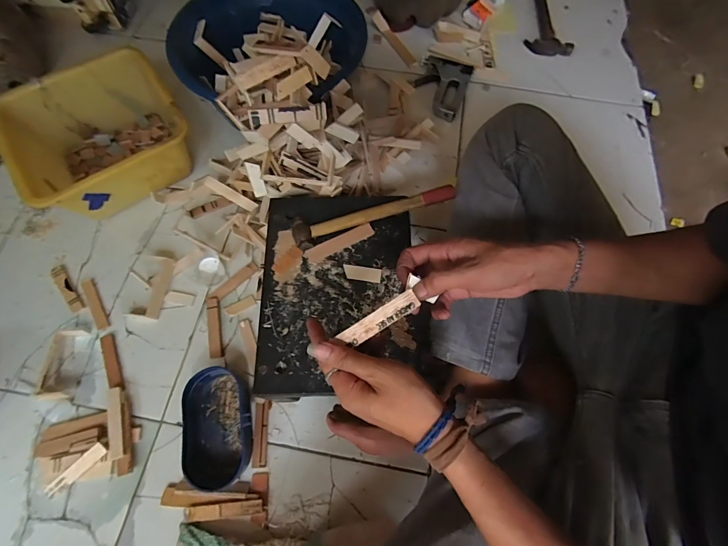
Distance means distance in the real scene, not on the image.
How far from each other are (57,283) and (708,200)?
136.1 centimetres

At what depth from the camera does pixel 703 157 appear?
0.912 meters

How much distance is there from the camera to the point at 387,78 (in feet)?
2.606

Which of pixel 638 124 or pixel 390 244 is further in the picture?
pixel 638 124

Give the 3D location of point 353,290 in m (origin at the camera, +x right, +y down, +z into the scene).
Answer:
(-0.014, 0.023, 0.477)

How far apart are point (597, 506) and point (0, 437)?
76.6 cm

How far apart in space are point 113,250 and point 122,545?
0.449 m

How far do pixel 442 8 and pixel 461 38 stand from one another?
0.077m

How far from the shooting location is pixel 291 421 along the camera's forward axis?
53.7 cm

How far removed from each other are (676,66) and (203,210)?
1.310 m

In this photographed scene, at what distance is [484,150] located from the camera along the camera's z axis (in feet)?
1.641

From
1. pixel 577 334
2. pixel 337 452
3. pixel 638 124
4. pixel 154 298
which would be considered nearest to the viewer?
pixel 577 334

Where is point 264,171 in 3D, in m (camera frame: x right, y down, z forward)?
(-0.149, -0.152, 0.542)

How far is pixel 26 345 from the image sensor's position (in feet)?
1.892

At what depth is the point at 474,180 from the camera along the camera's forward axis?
0.511m

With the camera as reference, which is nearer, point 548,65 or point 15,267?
point 15,267

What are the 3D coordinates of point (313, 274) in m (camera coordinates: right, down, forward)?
(-0.067, 0.003, 0.483)

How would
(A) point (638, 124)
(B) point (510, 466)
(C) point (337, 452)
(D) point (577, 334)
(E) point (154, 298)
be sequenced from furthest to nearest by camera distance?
(A) point (638, 124) → (E) point (154, 298) → (C) point (337, 452) → (D) point (577, 334) → (B) point (510, 466)

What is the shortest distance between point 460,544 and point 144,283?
578mm

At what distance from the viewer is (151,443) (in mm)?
523

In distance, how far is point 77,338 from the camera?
57.9cm

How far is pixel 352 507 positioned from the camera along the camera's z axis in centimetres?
49.4
